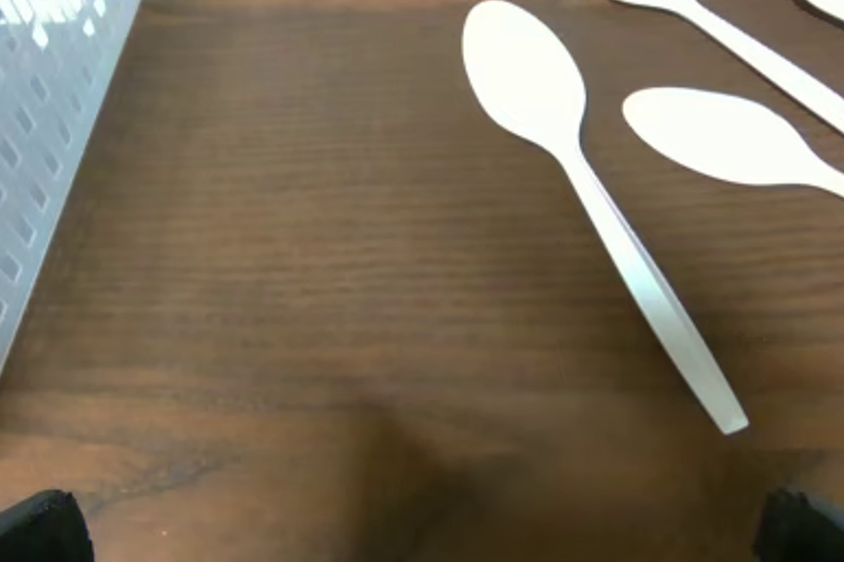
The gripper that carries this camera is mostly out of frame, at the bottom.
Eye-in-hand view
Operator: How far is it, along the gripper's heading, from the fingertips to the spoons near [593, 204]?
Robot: roughly 14.8 cm
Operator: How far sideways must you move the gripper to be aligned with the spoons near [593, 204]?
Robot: right by 5.9 cm
